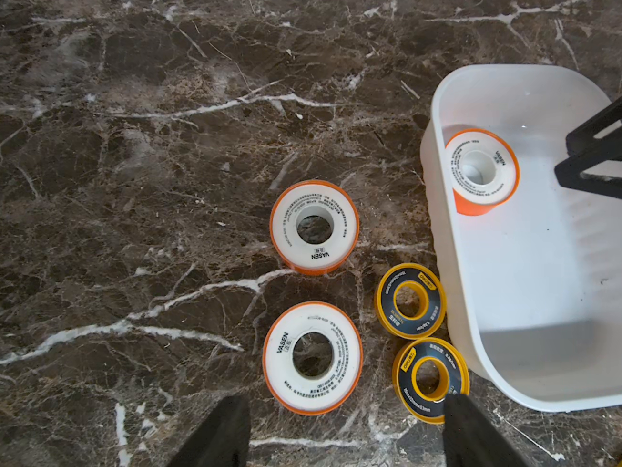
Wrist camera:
If the image were cropped to keep only x < width / 2, would the white-faced orange spool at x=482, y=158 be cut out? Answer: yes
If this photo were cropped to just its left half, would most of the white-faced orange spool survive the crop? Answer: no
